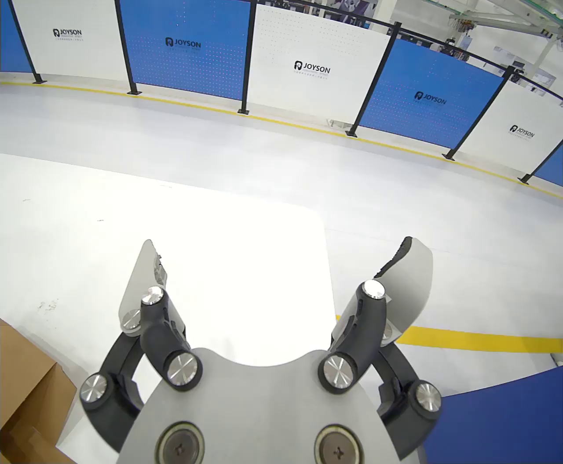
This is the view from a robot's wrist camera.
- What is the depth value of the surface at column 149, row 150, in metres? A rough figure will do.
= 1.8
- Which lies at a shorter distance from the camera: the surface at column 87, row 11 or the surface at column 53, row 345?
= surface at column 53, row 345
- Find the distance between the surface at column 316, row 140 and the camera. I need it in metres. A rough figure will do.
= 2.5
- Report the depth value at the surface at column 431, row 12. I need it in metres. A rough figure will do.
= 2.0
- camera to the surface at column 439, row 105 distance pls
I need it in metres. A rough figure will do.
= 2.3
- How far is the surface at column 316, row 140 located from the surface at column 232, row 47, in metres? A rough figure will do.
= 1.3
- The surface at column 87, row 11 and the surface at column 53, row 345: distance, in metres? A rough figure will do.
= 3.5
